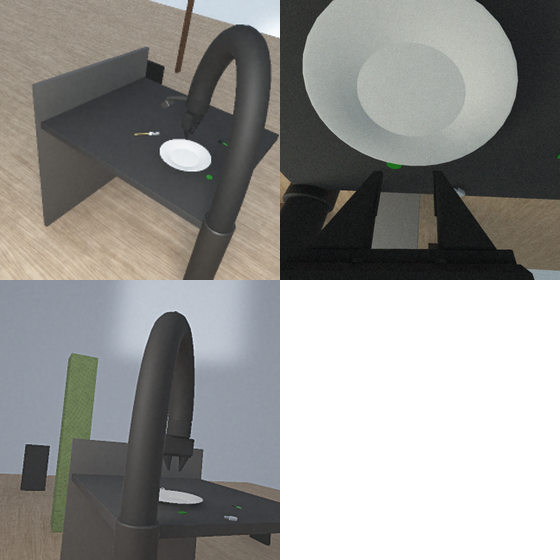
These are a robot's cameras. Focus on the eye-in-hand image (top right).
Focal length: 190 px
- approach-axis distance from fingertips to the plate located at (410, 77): 0.090 meters
